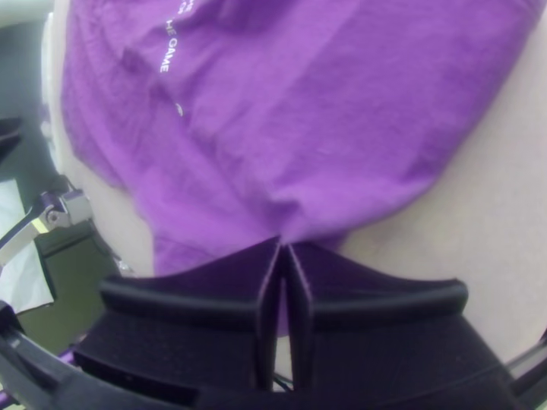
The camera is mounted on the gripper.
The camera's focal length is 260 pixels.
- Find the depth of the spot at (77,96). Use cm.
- 29.6 cm
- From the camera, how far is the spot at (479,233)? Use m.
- 0.095 m
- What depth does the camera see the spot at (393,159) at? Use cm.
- 8.6 cm
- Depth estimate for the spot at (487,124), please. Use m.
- 0.076 m
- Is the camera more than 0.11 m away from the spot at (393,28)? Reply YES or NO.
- NO
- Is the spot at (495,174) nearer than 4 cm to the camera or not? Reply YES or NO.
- NO
